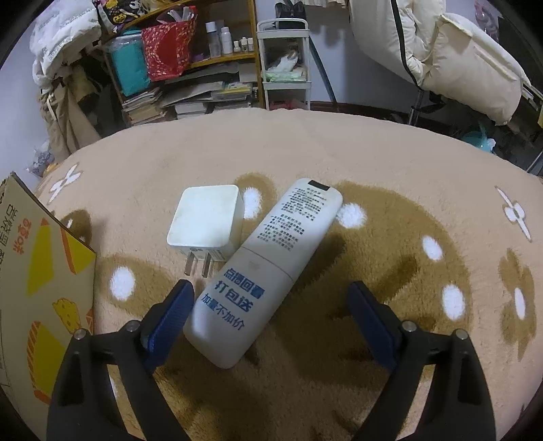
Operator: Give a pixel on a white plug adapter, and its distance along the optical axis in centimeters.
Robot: (207, 222), 13 centimeters
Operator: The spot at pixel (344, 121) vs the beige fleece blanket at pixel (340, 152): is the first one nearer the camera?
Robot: No.
